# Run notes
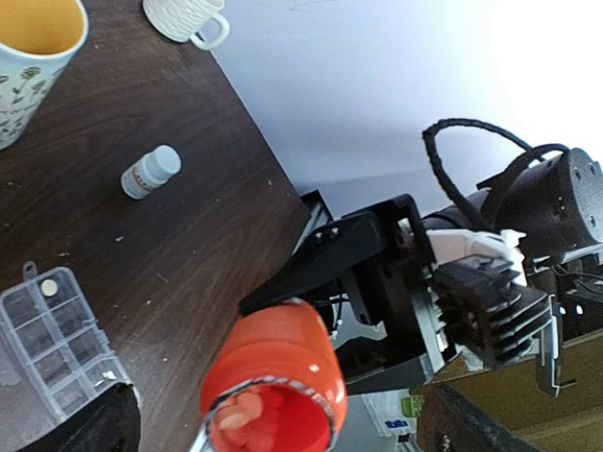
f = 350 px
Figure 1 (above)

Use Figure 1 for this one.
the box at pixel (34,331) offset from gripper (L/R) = 7.0 inches to the left.
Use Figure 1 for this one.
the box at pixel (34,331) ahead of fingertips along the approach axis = 3.6 inches.
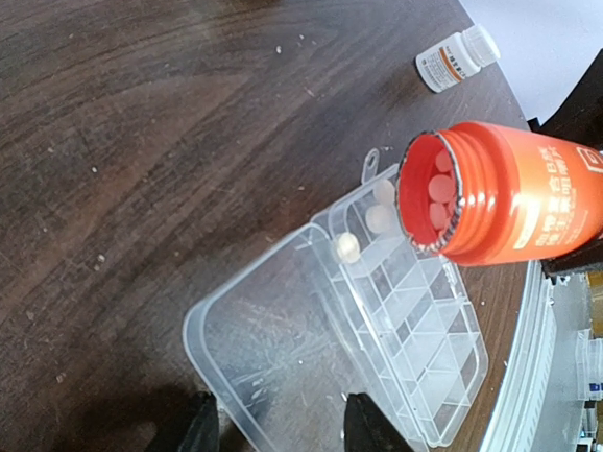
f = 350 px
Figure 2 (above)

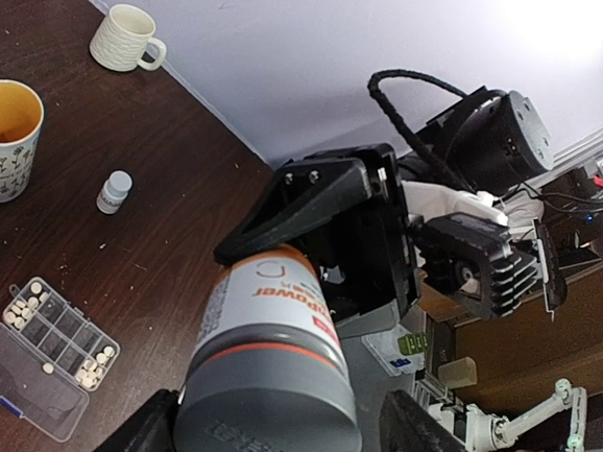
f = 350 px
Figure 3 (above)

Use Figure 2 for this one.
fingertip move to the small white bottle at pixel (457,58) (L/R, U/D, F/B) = 4.7 inches to the right, 4.3 inches up, 6.7 inches forward.
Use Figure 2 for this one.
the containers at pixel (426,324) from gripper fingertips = 3.8 inches.
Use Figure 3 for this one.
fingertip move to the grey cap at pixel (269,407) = 0.1 inches to the left, 0.7 inches up, 0.5 inches back.
